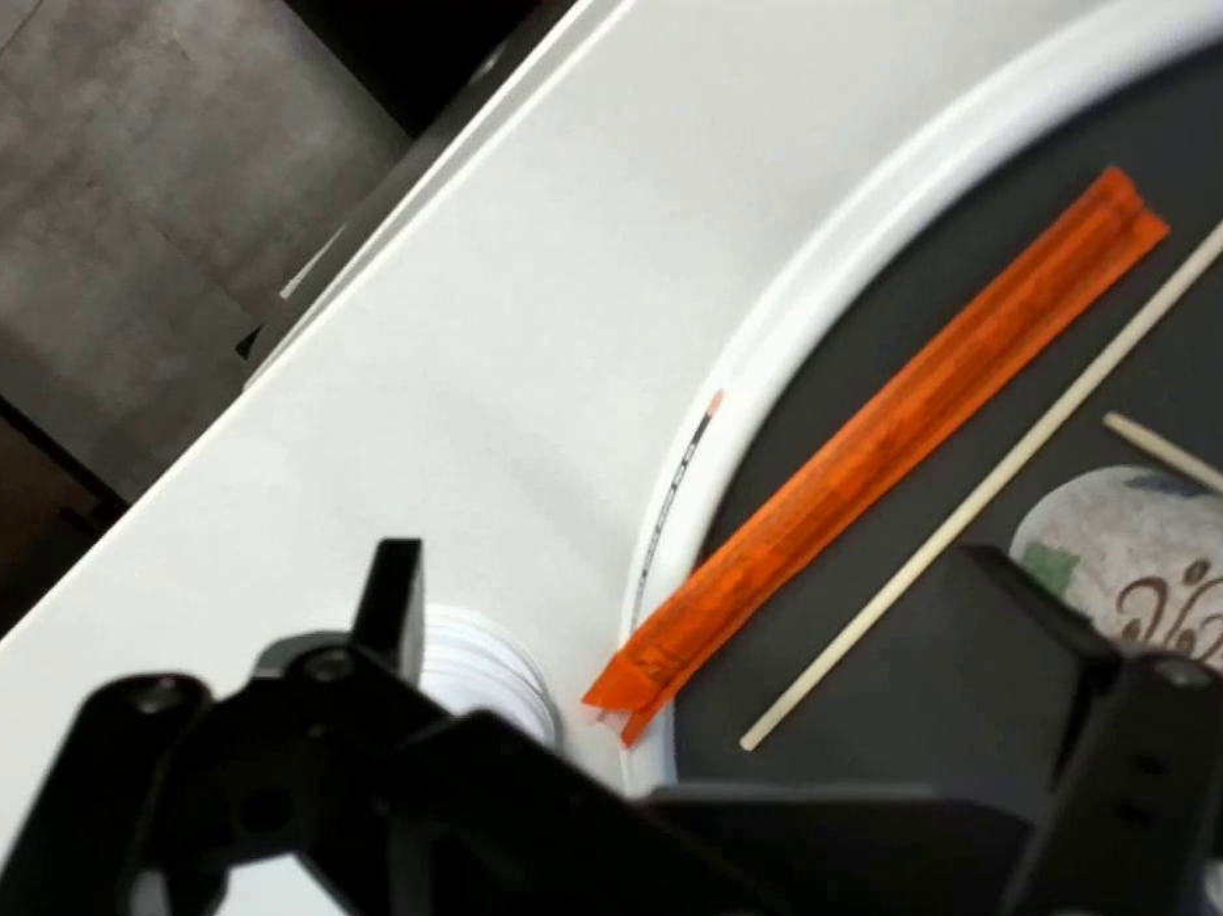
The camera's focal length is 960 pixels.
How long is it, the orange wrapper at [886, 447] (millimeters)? 211 mm
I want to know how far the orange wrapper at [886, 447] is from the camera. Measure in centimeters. 27.5 cm
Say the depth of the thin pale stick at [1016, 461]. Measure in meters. 0.282 m
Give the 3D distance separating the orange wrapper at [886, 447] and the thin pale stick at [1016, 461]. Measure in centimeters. 4.2 cm
